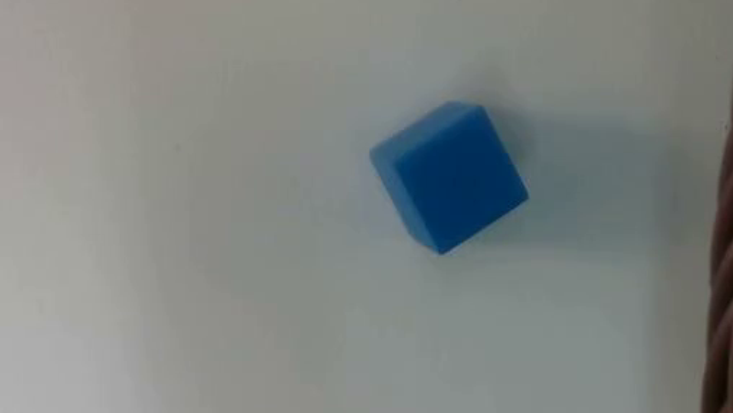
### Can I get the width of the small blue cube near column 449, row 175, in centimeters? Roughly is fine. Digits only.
4

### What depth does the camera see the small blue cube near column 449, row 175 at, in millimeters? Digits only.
237

